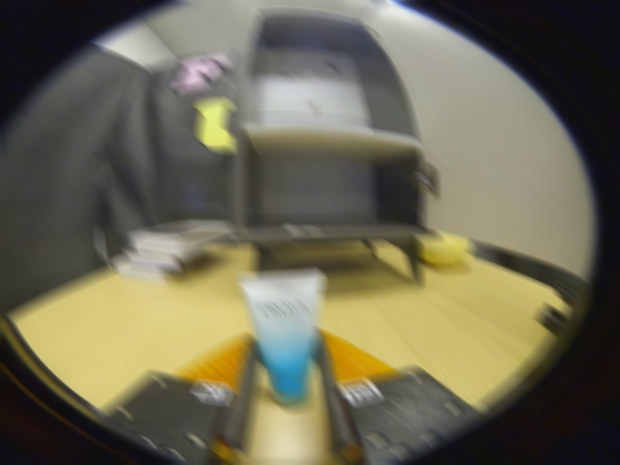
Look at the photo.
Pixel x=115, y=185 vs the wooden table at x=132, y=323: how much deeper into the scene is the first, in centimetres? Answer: 44.2
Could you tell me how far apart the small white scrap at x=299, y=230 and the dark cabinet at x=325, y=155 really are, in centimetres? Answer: 27.1
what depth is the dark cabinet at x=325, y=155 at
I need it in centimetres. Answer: 50.6
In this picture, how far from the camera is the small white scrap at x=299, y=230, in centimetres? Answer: 36.7
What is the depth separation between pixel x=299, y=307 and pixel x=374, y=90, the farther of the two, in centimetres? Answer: 39.8
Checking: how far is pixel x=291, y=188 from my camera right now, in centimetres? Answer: 61.0
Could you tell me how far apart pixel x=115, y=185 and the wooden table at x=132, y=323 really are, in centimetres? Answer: 92.4
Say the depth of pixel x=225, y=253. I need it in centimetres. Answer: 69.4
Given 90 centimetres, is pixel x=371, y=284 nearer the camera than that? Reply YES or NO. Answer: YES
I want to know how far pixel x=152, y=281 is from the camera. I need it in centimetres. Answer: 39.7
